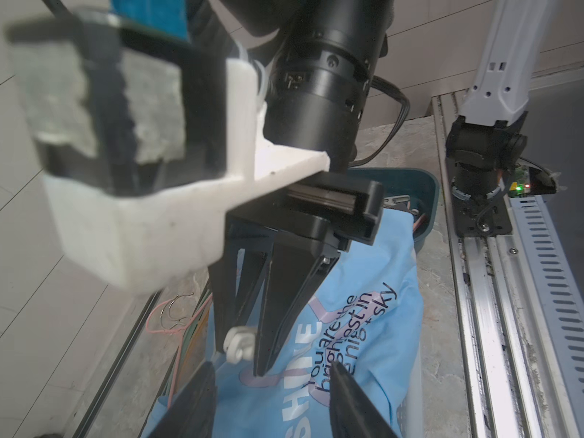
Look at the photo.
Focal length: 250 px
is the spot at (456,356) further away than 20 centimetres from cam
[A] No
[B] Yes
B
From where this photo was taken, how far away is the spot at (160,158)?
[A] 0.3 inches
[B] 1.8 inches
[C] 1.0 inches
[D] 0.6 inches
B
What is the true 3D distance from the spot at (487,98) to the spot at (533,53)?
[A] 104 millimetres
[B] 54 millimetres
B
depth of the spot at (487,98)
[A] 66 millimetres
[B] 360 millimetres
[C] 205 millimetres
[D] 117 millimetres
B
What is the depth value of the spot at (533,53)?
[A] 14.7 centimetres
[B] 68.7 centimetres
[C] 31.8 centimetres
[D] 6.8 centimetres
C
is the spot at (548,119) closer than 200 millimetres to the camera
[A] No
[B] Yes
A
